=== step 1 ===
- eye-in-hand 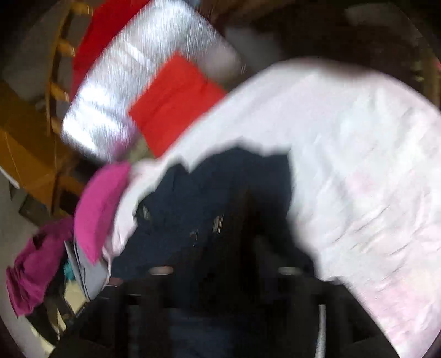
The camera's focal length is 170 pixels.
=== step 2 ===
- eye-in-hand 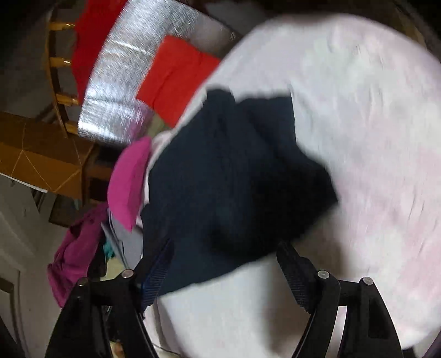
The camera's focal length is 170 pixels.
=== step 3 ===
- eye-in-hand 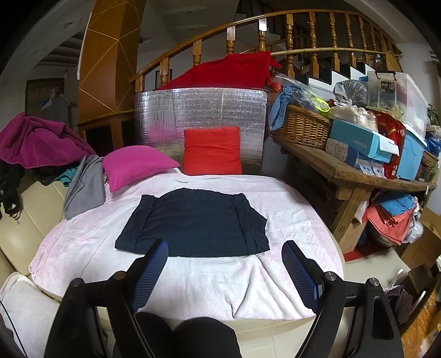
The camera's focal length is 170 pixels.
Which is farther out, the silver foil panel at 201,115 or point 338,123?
silver foil panel at 201,115
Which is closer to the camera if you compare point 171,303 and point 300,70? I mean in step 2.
point 300,70
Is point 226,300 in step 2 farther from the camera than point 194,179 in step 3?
no
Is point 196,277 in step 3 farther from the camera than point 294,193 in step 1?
yes
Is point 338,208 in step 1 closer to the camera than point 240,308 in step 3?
yes
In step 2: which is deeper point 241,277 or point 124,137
point 124,137
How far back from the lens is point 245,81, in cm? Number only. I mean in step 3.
101.5
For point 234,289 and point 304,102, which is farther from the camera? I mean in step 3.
point 304,102
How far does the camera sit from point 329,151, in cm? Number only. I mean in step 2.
15.3
